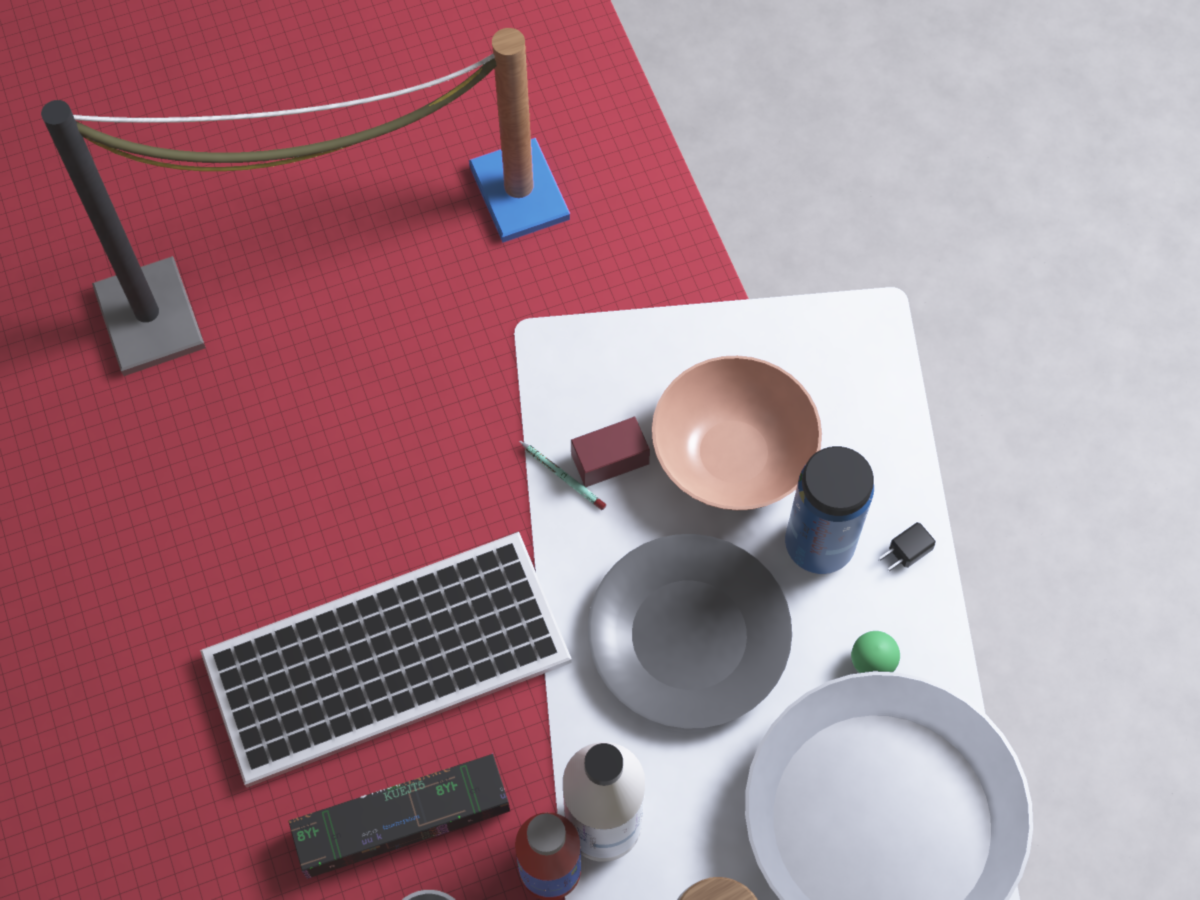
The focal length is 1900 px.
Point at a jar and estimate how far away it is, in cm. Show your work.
Position in the image: (829, 509)
Edge pixels: (794, 498), (864, 521)
Span in pixels = sqrt((864 - 794)^2 + (521 - 498)^2) = 74 px
Real span: about 6.3 cm
Distance from the camera = focal length * real span / span in pixels = 1900 * 6.3 / 74 = 161.8 cm
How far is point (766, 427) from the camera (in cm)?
177.6
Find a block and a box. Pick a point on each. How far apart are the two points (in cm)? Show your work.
Block: pixel (610, 451), depth: about 173.3 cm
Box: pixel (399, 816), depth: about 160.0 cm
Gap in the image plane: about 35.5 cm
Depth gap = 173.3 - 160.0 = 13.3 cm
Straight-line distance = sqrt(gap in the image plane^2 + depth gap^2) = sqrt(35.5^2 + 13.3^2) = 37.9 cm
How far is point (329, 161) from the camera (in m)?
1.904
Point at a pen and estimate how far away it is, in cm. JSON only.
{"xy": [564, 476], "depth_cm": 175.3}
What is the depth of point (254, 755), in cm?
163.5
